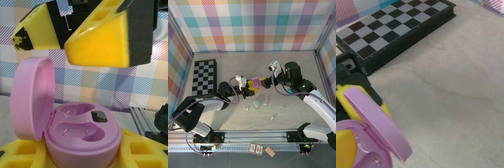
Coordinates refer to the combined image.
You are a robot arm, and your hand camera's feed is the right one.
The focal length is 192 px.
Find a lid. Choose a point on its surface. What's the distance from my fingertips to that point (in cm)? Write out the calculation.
Where the fingertips would meet: at (449, 139), depth ≈ 9.3 cm
Lid: at (375, 120), depth ≈ 10.2 cm
Ahead = object depth − fingertip depth = 10.2 − 9.3 = 0.9 cm
Right of the fingertips ≈ -3.9 cm
Down from the fingertips ≈ -0.7 cm
Total distance = √(ahead² + right² + down²) = √(0.9² + (-3.9)² + (-0.7)²) = 4.1 cm
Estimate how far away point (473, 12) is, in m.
0.673
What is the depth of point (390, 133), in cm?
10.4
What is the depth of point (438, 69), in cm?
50.9
